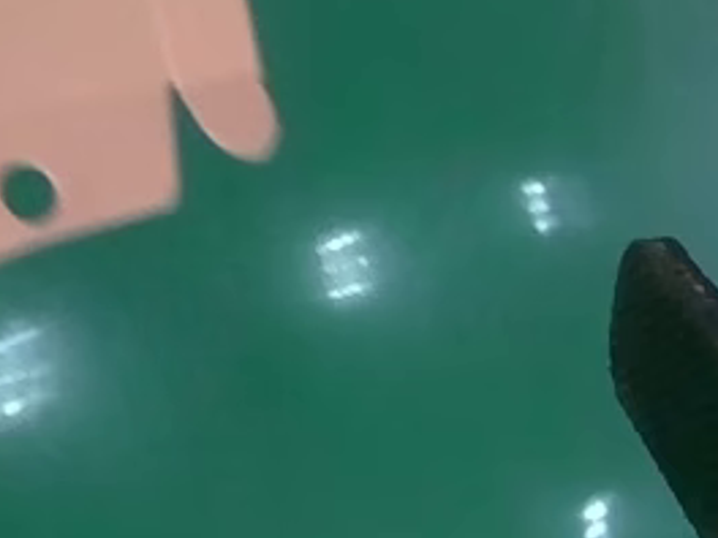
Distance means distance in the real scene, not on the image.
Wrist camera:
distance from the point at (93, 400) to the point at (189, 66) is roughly 15.0 cm
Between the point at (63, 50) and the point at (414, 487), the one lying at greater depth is the point at (414, 487).
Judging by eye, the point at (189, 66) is 49.5 cm from the camera.
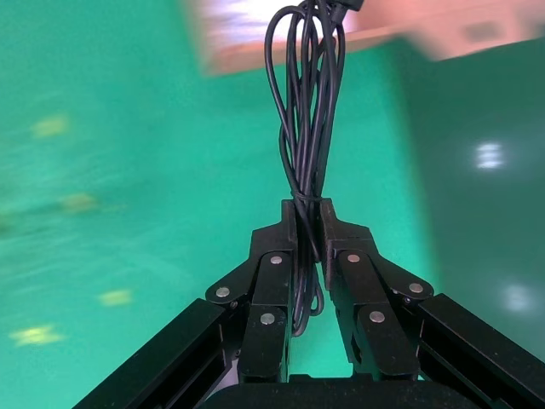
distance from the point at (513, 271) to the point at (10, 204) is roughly 46.1 cm
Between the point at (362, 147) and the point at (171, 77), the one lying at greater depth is the point at (362, 147).
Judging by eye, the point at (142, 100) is 26.6 cm from the camera.
